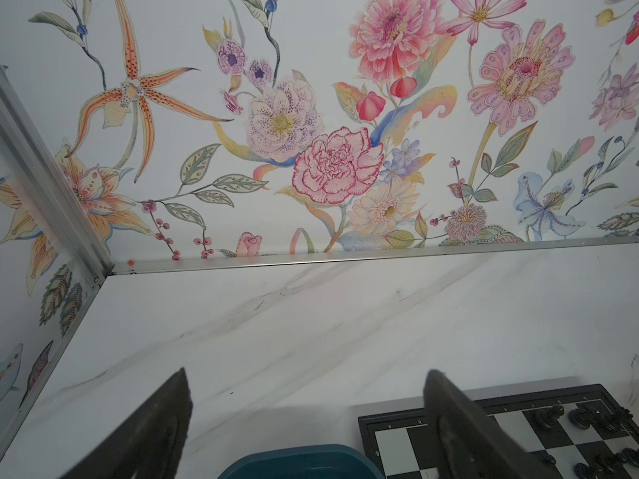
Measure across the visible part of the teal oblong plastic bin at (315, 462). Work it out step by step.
Real span ≈ 12.0 cm
Opposite edges: (235, 462), (371, 462)
Span in pixels = 371 - 235 = 136 px
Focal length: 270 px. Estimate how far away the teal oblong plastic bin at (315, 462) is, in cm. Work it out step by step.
Distance from the camera = focal length × real span / span in pixels = 270 × 12.0 / 136 = 23.8 cm
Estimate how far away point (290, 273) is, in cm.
49.4
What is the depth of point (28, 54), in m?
0.33
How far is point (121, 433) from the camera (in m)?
0.07
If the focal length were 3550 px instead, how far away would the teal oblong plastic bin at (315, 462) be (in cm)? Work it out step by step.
Distance from the camera = focal length × real span / span in pixels = 3550 × 12.0 / 136 = 313.2 cm
